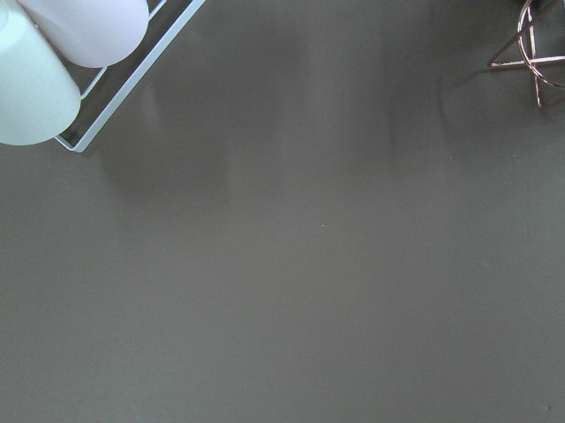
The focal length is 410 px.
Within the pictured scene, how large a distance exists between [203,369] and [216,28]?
317 millimetres

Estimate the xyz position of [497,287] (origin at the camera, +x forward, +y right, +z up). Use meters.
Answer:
(0.363, 0.190, -0.066)

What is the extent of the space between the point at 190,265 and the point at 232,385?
117 mm

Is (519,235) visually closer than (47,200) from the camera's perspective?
Yes

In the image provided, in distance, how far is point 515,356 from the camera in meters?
0.362

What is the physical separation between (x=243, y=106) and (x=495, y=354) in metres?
0.318

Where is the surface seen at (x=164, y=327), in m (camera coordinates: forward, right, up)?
(0.382, -0.110, -0.106)

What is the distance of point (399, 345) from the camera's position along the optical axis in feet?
1.208

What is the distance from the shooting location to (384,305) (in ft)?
1.211

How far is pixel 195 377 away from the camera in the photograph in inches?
14.95

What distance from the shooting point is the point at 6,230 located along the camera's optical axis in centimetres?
39.3

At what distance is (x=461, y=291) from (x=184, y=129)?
11.48 inches

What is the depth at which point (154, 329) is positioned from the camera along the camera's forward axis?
383 millimetres

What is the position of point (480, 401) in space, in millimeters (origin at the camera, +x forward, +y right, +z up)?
(363, 175, -167)

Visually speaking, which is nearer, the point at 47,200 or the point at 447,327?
the point at 447,327

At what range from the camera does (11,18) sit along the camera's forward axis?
0.235 metres

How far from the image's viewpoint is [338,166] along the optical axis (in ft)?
1.223

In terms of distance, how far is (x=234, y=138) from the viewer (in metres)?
0.379

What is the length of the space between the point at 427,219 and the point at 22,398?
0.417m

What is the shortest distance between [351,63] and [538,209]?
0.211m
